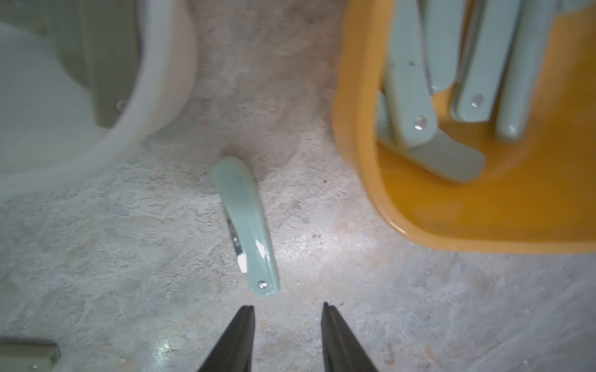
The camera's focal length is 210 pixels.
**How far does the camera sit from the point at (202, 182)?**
0.129 m.

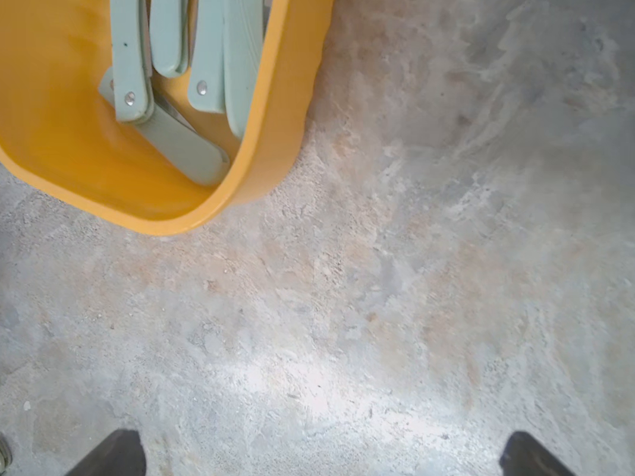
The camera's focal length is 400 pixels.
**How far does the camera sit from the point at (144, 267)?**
0.256 m.

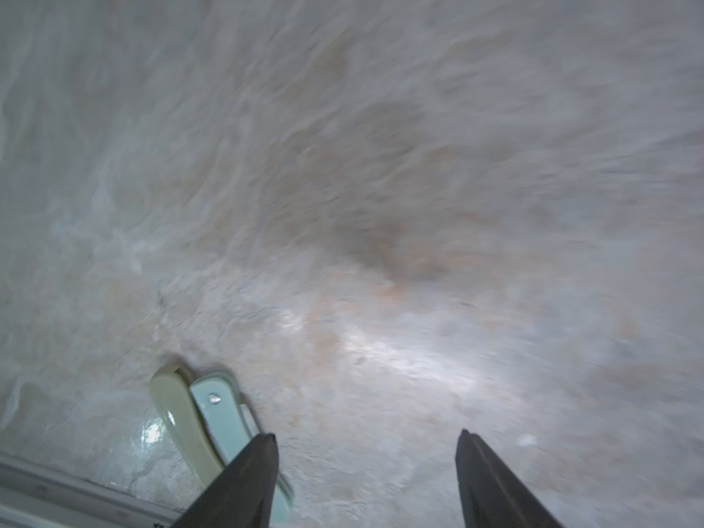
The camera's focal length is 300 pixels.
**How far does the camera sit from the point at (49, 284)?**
0.167 m.

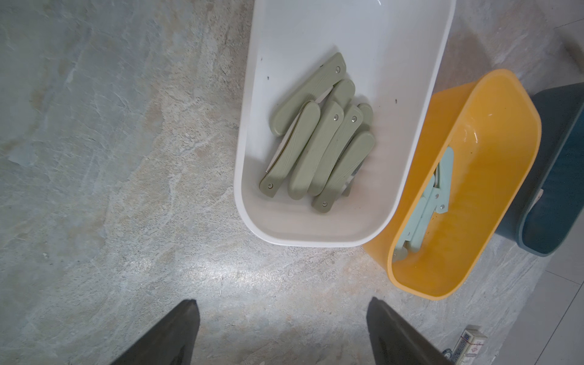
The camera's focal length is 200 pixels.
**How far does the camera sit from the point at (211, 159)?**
0.197 m.

